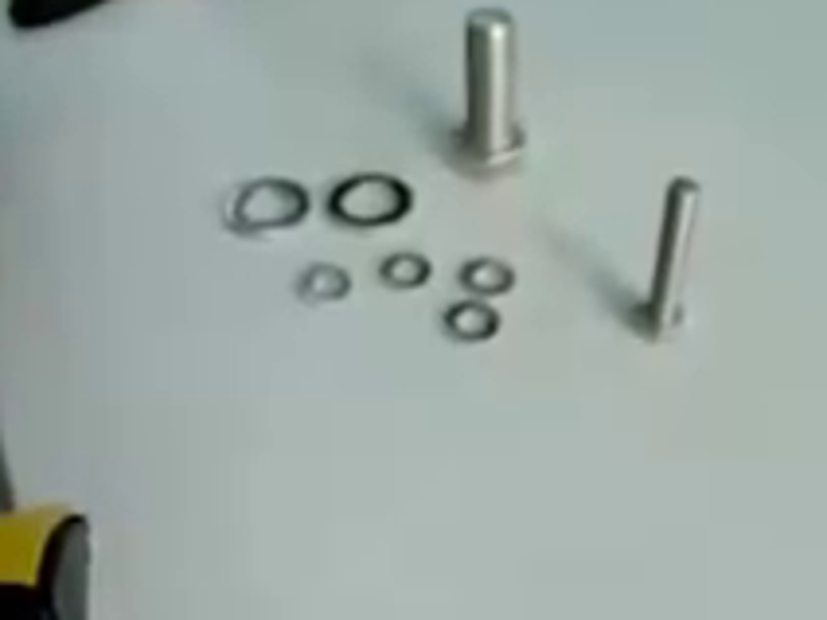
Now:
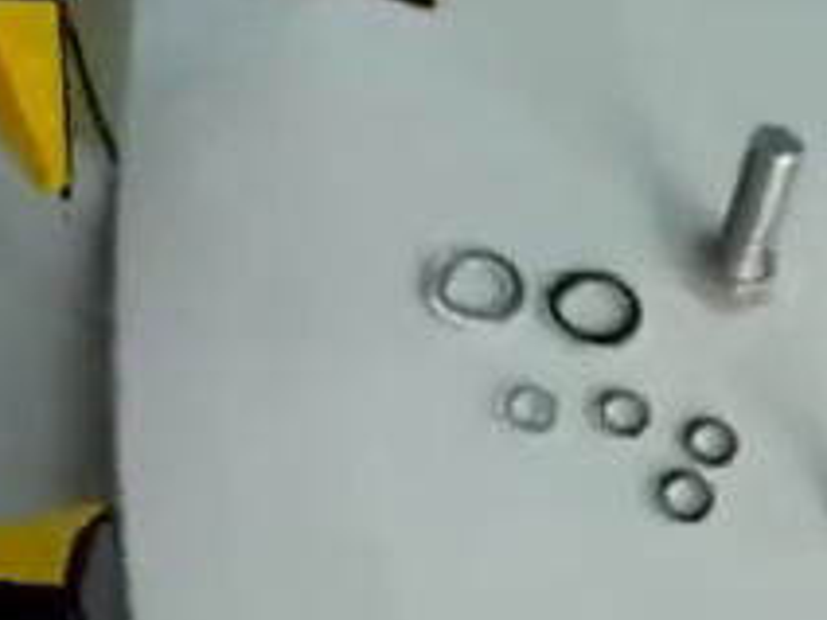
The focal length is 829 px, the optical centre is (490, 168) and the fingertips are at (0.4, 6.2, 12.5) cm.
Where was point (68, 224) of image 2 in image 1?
out of view
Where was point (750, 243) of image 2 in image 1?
[494, 118]
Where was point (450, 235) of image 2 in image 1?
[241, 173]
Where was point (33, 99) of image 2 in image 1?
out of view
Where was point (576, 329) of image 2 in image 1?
[357, 218]
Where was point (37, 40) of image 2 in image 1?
out of view
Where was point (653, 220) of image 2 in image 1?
[416, 126]
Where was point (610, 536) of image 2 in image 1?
[411, 365]
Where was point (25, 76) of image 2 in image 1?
out of view
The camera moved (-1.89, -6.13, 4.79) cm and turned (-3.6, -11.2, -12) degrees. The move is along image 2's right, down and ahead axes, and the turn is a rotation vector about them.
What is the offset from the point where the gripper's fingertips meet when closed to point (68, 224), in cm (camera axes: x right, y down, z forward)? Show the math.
Same point in image 1: out of view, so can't triangulate
Estimated depth: about 29.7 cm
Right of the camera: about -16.7 cm
Down from the camera: about 2.2 cm
Offset = (right, down, depth) - fingertips = (-16.7, 2.2, 29.7) - (0.4, 6.2, 12.5) = (-17.1, -4.0, 17.2) cm
If I closed now, would that point be between the fingertips? no
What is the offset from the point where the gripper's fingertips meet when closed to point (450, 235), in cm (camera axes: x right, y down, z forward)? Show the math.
Same point in image 1: (241, 173)
Lens distortion: small
With the camera's turn undone = (241, 173) rotated by (3.6, 11.2, 12) degrees = (418, 88)
Disparity in y = 88 - 235 = -147 px
Pixels from centre = 88 - 168 = -80 px
Depth = (focal length * move down - pixels from centre * move ahead) / disparity = (829 * (-6.13) - (-80) * 4.79) / (-147) = (-5081.77 - (-383.2)) / (-147) = -4698.57 / (-147) = 32.0 cm
Right of the camera = (x - centre x) * depth / focal length = (450 - 490) * 32.0 / 829 = -1.5 cm
Down from the camera = (y - centre y) * depth / focal length = (235 - 168) * 32.0 / 829 = 2.6 cm
Offset = (right, down, depth) - fingertips = (-1.5, 2.6, 32.0) - (0.4, 6.2, 12.5) = (-1.9, -3.6, 19.5) cm
If I closed now, would that point be between the fingertips? no
